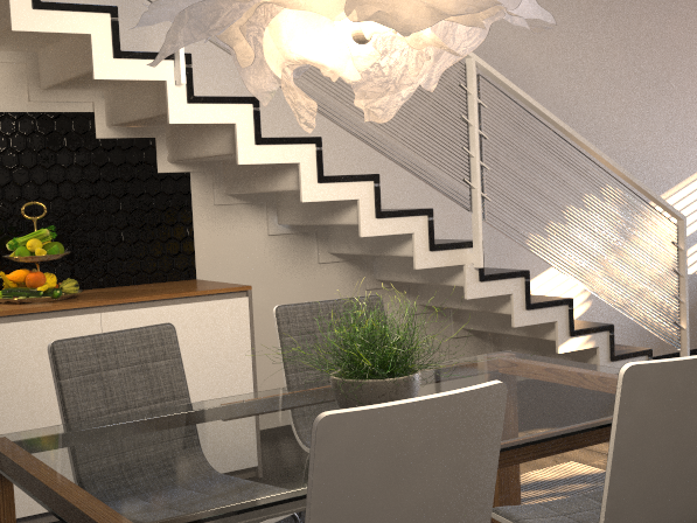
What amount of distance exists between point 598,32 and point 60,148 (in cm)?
359

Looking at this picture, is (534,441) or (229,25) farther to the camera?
(229,25)

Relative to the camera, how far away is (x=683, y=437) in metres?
2.19

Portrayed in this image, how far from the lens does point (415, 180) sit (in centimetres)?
588

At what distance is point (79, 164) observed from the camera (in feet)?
15.8

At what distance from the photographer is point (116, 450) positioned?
2.44 metres

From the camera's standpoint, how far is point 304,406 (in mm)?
2812

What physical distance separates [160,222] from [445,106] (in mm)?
1484

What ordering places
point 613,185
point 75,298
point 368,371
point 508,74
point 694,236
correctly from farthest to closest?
point 694,236 → point 508,74 → point 613,185 → point 75,298 → point 368,371

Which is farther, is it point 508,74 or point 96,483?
point 508,74

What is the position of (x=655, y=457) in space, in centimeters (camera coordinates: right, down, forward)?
(65, 42, 218)

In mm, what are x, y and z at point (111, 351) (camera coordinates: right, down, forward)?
(-689, 263, 3018)

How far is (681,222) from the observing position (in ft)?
18.7

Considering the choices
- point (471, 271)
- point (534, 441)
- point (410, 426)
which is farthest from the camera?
point (471, 271)

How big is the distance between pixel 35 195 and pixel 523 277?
2.37 meters

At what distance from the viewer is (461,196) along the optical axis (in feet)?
15.9

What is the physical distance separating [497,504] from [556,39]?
3739mm

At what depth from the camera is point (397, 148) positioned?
4.66 metres

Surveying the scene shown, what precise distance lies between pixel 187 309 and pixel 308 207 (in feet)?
3.02

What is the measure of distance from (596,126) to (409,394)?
4446 mm

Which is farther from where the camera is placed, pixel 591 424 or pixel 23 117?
pixel 23 117

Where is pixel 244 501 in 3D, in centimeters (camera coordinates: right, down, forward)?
(-20, 46, 197)

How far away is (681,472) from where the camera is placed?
222cm
